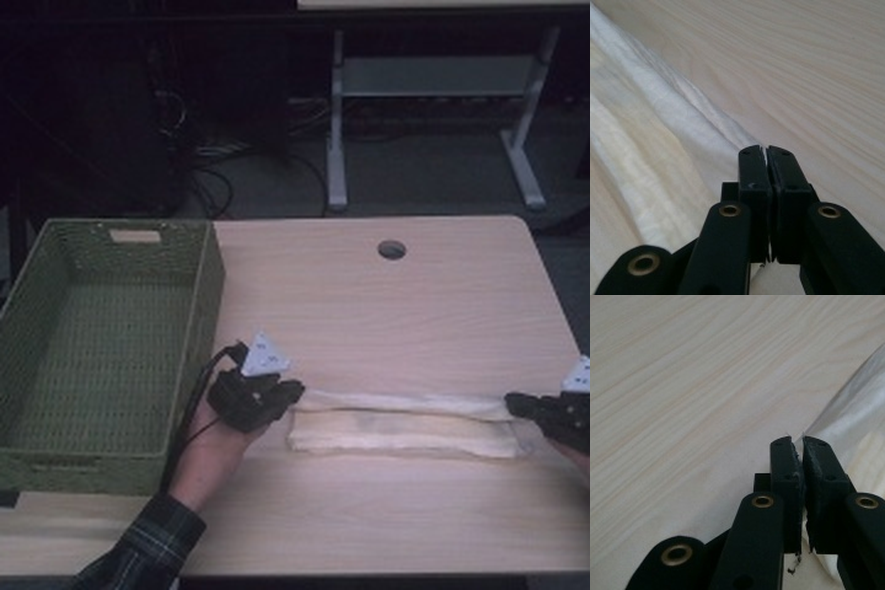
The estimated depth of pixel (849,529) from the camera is 2.6 in.
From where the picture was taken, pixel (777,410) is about 7.7 in away.
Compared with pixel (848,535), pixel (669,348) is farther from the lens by 6.9 in.
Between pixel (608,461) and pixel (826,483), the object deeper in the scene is pixel (608,461).
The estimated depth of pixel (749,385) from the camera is 8.3 in.
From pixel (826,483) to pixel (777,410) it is 5.0 in.
